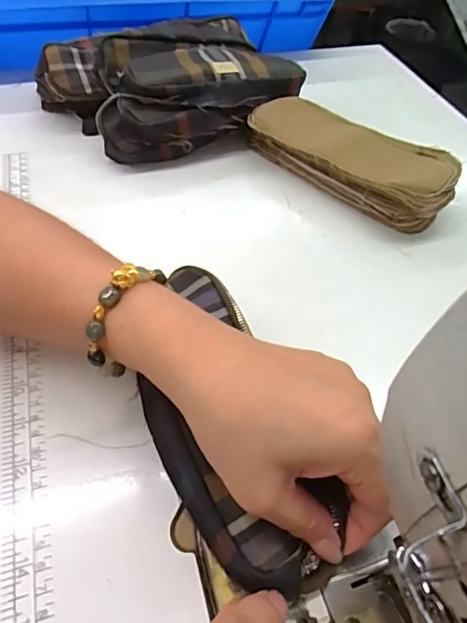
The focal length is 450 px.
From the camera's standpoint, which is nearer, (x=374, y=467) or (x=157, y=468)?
(x=374, y=467)

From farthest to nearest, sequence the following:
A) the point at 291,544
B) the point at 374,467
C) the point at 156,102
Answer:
the point at 156,102 → the point at 291,544 → the point at 374,467

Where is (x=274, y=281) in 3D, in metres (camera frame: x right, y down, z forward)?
(0.036, -0.027, 0.391)

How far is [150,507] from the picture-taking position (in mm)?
244

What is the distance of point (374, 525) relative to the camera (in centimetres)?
22.1

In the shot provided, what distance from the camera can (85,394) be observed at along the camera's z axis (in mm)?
280

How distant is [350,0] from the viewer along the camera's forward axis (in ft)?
2.71

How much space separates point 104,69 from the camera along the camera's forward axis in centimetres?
40.5

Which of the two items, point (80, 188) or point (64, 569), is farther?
point (80, 188)

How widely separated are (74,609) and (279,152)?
0.38 meters

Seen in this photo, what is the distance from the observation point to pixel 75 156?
0.42m

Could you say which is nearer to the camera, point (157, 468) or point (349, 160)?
point (157, 468)

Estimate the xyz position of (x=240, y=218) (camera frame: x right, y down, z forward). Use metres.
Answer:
(0.006, -0.084, 0.401)

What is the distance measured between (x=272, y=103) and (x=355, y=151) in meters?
0.10

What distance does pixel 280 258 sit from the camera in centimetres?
39.2

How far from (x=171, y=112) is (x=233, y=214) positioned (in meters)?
0.11

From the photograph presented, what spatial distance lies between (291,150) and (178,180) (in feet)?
0.36

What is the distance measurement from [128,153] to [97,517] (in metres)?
0.31

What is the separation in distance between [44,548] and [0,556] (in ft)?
0.07

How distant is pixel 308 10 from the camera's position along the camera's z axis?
0.55 meters

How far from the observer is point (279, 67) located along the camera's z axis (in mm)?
443

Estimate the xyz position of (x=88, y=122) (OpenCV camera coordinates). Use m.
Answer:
(-0.147, -0.192, 0.444)

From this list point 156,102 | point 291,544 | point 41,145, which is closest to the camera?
point 291,544
